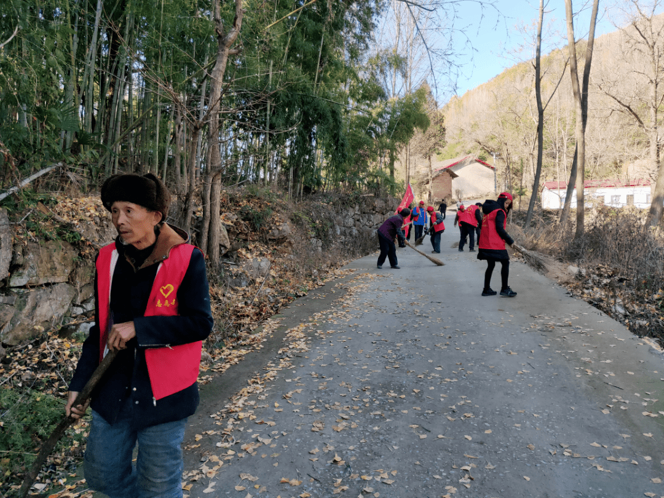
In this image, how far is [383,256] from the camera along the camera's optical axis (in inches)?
457

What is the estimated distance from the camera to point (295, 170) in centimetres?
1349

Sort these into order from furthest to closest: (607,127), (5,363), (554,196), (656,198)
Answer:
(554,196) → (607,127) → (656,198) → (5,363)

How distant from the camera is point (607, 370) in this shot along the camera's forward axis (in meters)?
4.46

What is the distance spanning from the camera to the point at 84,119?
666cm

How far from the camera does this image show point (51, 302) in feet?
15.9

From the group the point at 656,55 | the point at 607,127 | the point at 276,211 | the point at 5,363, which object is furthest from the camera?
the point at 607,127

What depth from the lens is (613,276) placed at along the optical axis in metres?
8.24

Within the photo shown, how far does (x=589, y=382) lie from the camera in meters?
4.21

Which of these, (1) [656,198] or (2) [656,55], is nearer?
(1) [656,198]

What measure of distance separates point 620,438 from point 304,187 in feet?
42.1

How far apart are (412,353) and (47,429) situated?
12.3 ft

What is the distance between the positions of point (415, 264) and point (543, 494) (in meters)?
9.55

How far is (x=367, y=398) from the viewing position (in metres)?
4.05

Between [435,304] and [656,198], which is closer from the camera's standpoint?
[435,304]

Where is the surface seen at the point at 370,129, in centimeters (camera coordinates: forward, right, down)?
(1888, 172, -535)

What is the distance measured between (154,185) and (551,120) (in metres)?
53.5

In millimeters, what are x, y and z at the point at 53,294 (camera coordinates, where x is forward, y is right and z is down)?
(4875, -3221, 529)

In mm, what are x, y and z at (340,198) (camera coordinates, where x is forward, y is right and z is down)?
(16781, 354, -2017)

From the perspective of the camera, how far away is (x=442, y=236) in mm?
21328

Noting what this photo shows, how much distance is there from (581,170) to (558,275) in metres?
6.04

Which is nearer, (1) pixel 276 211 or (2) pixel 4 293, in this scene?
(2) pixel 4 293

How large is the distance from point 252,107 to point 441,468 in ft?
30.4
